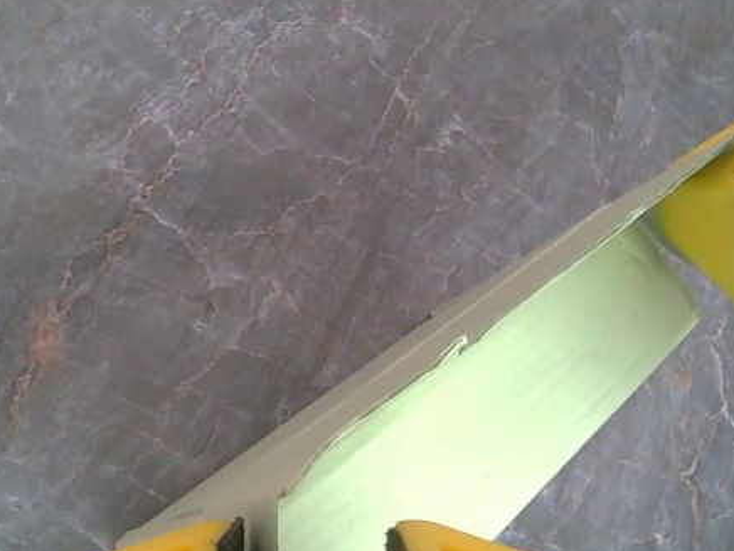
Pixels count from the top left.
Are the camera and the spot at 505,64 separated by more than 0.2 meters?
yes
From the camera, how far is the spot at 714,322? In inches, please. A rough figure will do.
That's 14 inches.
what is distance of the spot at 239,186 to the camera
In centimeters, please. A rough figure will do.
Close to 26 centimeters.
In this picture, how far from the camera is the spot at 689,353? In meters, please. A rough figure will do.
0.34 meters or so.
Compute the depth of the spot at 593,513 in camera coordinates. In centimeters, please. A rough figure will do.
Maybe 28 centimeters.
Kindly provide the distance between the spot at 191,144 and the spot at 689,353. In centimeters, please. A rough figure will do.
26 centimeters or so.
